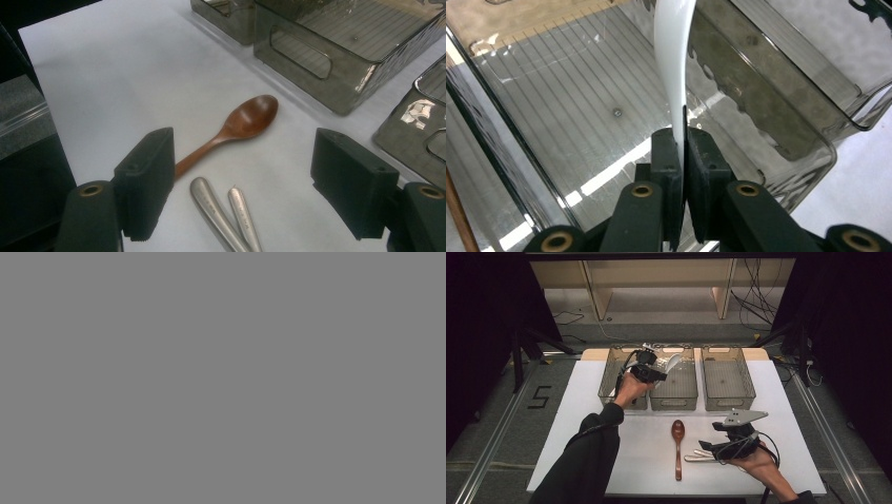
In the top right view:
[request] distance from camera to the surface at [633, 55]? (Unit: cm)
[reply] 25.7 cm.
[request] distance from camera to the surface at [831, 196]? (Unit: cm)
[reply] 24.6 cm.
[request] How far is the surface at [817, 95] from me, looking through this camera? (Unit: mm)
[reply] 191 mm.
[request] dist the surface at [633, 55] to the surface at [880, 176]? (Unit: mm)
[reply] 278 mm.
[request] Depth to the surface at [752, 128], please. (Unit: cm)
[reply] 22.4 cm.
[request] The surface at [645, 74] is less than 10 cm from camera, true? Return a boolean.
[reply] False
